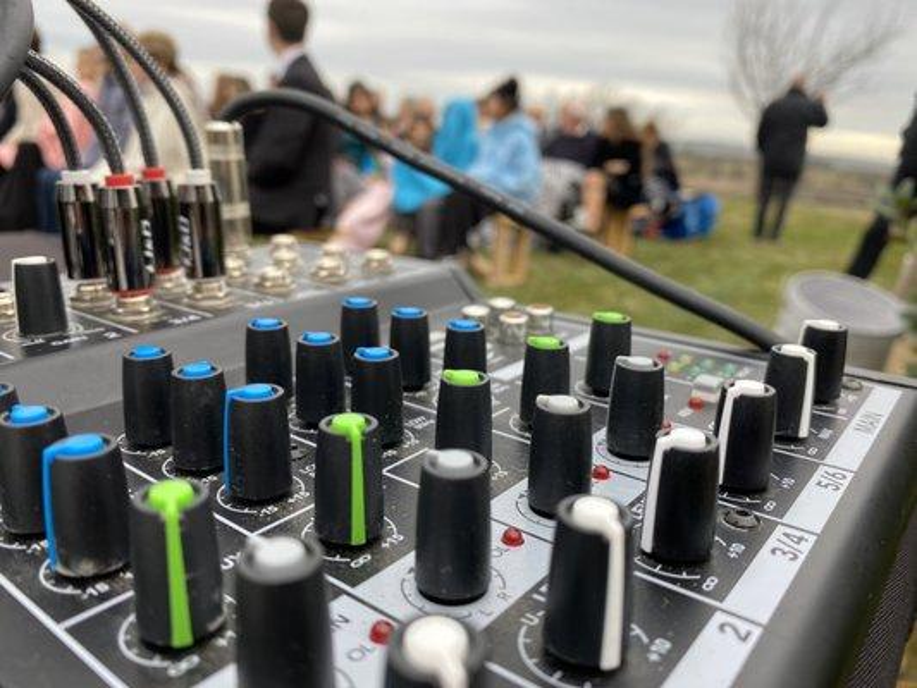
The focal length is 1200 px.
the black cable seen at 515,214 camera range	43.9 cm
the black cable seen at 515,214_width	0.6 cm
